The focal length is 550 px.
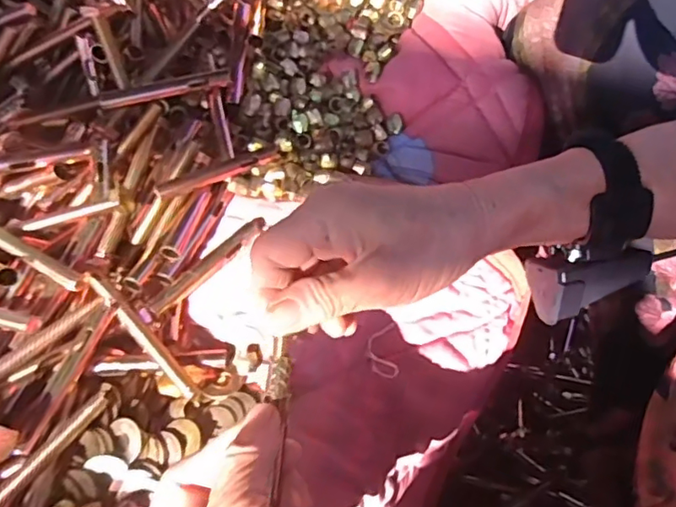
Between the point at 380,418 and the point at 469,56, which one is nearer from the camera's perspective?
the point at 380,418

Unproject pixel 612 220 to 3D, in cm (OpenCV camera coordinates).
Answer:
(14.8, -1.8, 27.5)

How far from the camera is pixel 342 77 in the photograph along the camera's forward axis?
43.6cm

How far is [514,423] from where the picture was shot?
25.21 inches

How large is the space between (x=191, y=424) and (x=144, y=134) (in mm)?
198

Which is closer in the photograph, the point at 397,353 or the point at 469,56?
the point at 397,353

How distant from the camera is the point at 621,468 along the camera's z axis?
40.9 cm

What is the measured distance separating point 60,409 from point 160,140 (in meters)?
0.187

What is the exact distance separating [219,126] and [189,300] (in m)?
0.124

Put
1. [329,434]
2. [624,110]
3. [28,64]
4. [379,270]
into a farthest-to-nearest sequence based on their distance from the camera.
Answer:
1. [28,64]
2. [624,110]
3. [329,434]
4. [379,270]

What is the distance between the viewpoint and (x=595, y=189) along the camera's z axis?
0.876 ft

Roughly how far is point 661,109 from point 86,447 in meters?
0.421

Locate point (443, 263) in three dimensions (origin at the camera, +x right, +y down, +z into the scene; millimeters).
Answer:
(51, 5, 256)

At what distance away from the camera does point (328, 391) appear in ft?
1.110

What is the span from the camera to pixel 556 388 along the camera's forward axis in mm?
670

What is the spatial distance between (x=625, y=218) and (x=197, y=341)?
27.0 cm

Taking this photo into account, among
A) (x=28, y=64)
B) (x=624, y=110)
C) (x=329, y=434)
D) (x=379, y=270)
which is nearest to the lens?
(x=379, y=270)

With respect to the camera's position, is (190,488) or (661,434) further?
(661,434)

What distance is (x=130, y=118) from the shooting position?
16.33 inches

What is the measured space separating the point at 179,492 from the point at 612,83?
36.4 centimetres

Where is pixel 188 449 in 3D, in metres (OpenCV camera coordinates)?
(-0.077, 0.107, 0.331)

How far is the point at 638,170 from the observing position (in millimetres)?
268

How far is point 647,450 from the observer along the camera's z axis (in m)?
0.345
